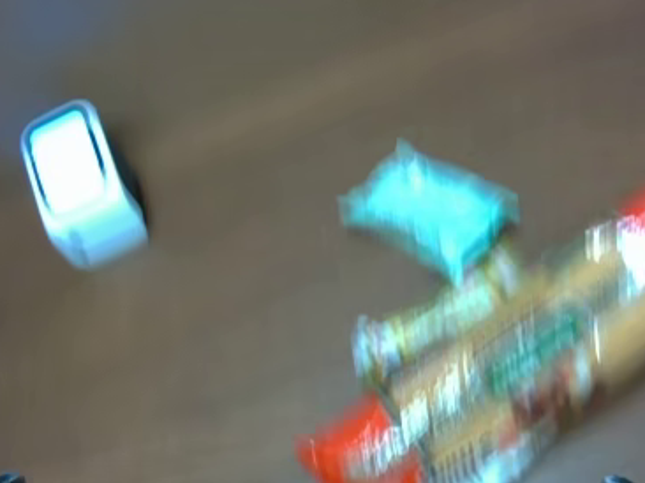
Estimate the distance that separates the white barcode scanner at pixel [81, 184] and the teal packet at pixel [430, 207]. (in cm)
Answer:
34.1cm.
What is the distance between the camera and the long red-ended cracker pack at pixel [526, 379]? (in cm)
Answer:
34.1cm.
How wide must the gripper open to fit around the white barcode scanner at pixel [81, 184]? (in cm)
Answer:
9.7cm.
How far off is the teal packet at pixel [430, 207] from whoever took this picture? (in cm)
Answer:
48.0cm.
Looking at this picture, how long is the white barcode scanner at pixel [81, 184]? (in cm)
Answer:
16.6cm.
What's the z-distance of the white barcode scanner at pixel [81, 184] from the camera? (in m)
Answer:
0.566m.
